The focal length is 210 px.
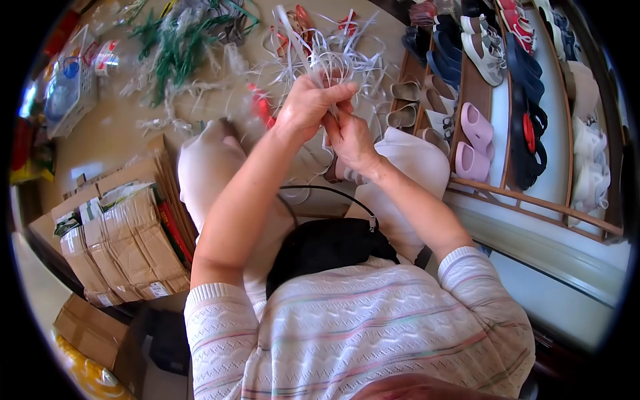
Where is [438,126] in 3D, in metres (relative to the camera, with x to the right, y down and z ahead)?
(0.409, -0.239, 0.623)

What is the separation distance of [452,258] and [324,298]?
18.7 cm

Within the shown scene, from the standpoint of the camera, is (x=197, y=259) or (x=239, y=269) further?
(x=239, y=269)

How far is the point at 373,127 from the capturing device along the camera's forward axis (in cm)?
80.6

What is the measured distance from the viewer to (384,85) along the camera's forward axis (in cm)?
77.5

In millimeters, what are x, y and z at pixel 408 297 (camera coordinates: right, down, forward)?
(97, 118, 198)

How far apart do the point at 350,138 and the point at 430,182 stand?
0.242 m

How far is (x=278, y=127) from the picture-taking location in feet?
0.762

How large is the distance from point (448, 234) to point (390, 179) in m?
0.129

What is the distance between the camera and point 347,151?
0.282 meters

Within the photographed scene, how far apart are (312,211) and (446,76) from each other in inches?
31.46

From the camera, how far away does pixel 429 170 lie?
402 millimetres

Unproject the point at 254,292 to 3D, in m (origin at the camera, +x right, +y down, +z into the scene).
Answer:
(-0.120, 0.173, 0.313)

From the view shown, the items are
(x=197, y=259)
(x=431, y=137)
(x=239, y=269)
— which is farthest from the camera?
(x=431, y=137)

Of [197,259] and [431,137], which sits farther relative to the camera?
[431,137]

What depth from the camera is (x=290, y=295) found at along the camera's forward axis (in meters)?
0.217

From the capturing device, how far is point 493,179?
530 mm

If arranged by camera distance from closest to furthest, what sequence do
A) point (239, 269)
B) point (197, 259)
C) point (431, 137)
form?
point (197, 259) → point (239, 269) → point (431, 137)

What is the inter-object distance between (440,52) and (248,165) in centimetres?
83.5

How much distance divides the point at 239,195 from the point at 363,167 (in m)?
0.173

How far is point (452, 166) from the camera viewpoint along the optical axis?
0.475 metres

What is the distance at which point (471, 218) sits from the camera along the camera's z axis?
0.582 m
